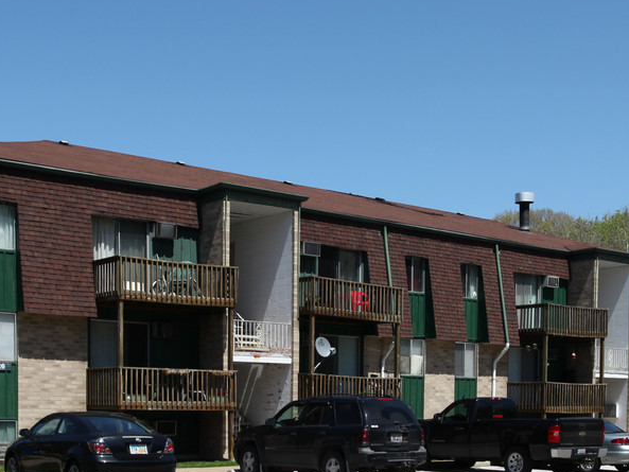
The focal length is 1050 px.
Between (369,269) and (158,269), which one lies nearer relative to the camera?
(158,269)

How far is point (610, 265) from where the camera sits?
134 feet

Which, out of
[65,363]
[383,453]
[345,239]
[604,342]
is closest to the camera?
[383,453]

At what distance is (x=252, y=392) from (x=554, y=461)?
356 inches

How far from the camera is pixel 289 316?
28592 millimetres

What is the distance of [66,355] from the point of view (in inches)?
992

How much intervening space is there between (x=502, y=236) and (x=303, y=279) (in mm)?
13389

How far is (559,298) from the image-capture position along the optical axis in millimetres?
39308

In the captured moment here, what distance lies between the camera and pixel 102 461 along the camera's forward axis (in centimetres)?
1661

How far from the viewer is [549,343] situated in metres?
39.1

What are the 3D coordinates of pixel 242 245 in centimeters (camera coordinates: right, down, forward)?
(-210, 28, 3047)

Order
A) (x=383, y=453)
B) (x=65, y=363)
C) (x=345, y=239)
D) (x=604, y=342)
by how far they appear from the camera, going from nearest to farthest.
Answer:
(x=383, y=453) < (x=65, y=363) < (x=345, y=239) < (x=604, y=342)

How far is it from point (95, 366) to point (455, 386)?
13795 millimetres

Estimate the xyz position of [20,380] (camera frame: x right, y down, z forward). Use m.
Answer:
(-6.89, 3.38, 24.24)

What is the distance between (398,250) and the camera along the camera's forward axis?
33.2 m

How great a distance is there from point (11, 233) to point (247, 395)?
8523 millimetres

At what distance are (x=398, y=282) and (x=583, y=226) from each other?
41387 mm

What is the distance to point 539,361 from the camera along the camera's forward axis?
1525 inches

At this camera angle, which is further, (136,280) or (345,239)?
(345,239)

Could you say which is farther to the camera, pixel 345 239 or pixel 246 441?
pixel 345 239

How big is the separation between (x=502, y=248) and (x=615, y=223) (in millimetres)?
34889

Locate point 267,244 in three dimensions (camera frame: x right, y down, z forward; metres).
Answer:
(-1.31, 0.24, 29.46)

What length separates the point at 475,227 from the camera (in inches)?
1596
